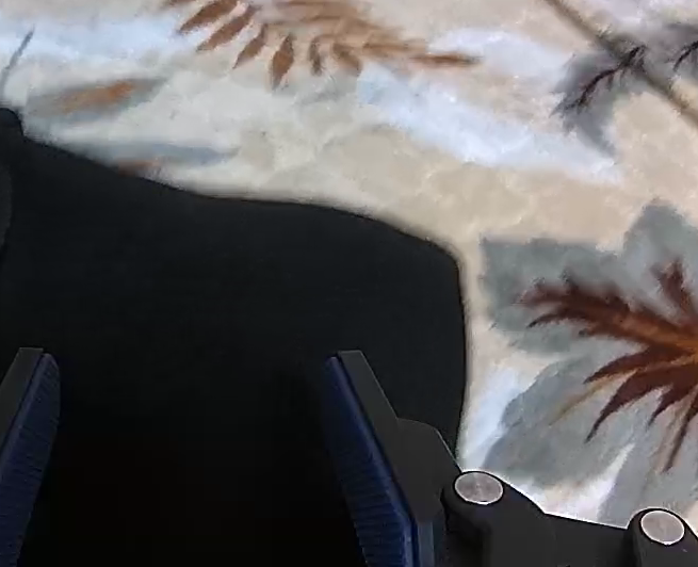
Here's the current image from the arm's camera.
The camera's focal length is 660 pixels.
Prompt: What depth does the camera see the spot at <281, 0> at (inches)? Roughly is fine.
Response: 12

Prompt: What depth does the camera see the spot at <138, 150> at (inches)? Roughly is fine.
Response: 9

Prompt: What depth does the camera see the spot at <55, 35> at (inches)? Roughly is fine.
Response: 10

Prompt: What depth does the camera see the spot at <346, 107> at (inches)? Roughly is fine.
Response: 10

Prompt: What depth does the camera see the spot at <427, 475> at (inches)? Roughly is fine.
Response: 4

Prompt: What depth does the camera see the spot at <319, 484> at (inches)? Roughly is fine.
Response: 6

